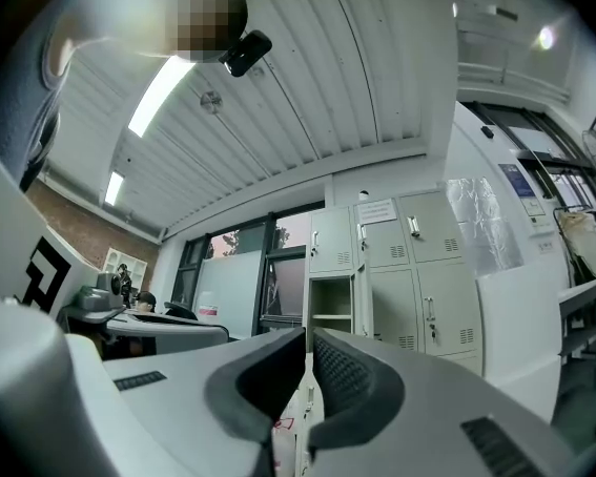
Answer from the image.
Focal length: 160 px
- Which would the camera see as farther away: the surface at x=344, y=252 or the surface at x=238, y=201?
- The surface at x=238, y=201
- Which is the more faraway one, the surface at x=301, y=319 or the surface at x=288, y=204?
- The surface at x=288, y=204
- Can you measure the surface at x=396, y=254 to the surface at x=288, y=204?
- 172 centimetres
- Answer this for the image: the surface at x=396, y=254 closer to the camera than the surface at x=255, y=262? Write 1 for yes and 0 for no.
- 1
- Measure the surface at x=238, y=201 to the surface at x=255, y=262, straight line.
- 98 centimetres
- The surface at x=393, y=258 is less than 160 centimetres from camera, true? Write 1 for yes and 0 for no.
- 1
